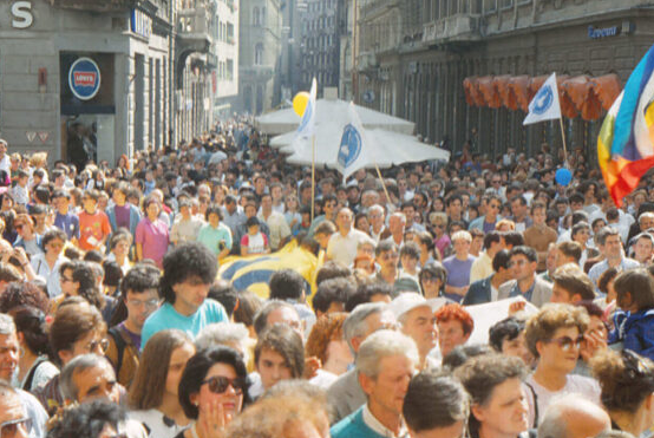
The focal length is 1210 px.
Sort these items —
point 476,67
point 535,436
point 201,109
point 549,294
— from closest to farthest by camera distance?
point 535,436 < point 549,294 < point 476,67 < point 201,109

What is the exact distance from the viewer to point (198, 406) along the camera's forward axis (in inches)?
206

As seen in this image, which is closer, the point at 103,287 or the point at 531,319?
the point at 531,319

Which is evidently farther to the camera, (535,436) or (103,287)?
(103,287)

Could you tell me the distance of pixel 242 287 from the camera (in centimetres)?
1022

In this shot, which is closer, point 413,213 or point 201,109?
point 413,213

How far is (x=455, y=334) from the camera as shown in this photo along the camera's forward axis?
734 centimetres

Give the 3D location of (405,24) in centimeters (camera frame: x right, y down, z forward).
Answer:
(446, -1106, 6864)

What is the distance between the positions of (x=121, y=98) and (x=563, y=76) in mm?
12439

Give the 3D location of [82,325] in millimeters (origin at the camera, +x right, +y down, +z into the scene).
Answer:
(-1266, 549, 6238)

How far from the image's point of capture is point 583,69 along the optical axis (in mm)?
31963

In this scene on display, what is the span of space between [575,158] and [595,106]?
2.20 meters

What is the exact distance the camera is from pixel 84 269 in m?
8.43

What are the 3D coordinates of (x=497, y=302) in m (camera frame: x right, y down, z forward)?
(1.21, 0.59, 8.57)

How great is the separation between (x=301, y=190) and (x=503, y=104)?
21.9m

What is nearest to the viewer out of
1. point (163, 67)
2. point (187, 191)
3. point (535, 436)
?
point (535, 436)

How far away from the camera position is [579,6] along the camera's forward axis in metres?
32.7

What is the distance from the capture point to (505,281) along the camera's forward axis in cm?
967

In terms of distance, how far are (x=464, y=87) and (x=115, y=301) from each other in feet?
125

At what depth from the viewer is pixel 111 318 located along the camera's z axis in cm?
821

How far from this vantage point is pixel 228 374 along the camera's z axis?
529 cm

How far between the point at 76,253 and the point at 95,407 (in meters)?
5.92

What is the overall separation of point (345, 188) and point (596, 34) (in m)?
15.0
